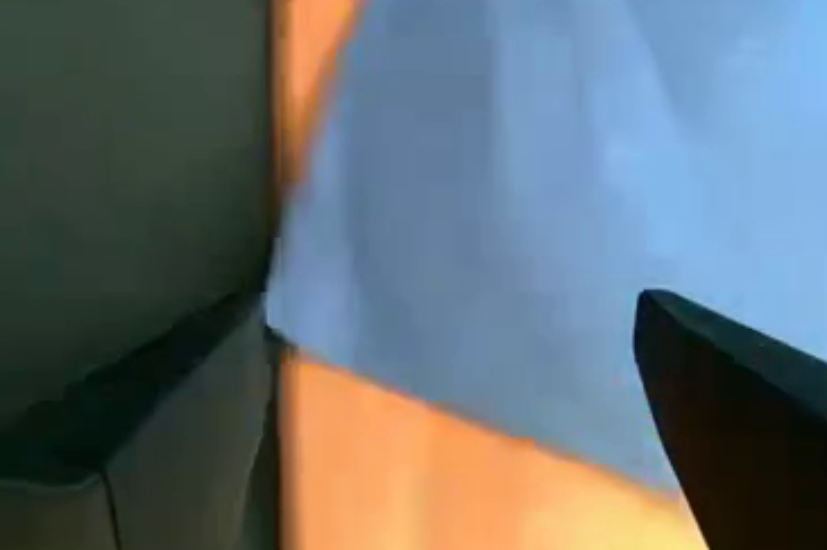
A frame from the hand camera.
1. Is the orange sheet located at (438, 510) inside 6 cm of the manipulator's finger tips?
yes
